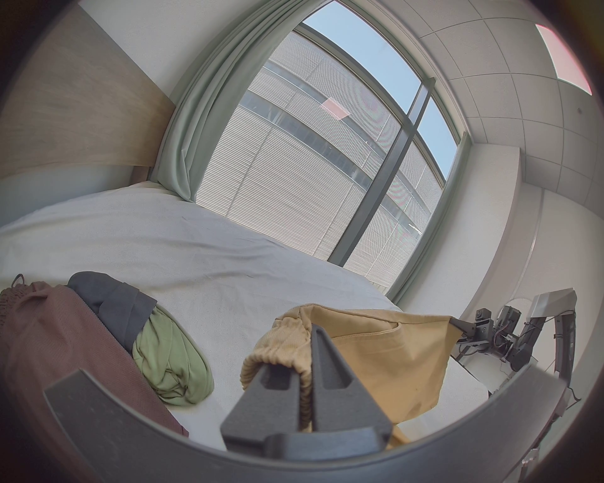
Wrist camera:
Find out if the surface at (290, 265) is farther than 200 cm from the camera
no

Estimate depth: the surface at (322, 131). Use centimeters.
112 cm

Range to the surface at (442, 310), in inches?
54 in

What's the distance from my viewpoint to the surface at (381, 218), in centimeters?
151 cm

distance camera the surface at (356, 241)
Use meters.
1.45 m

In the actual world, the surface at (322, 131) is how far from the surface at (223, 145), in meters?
0.74 m

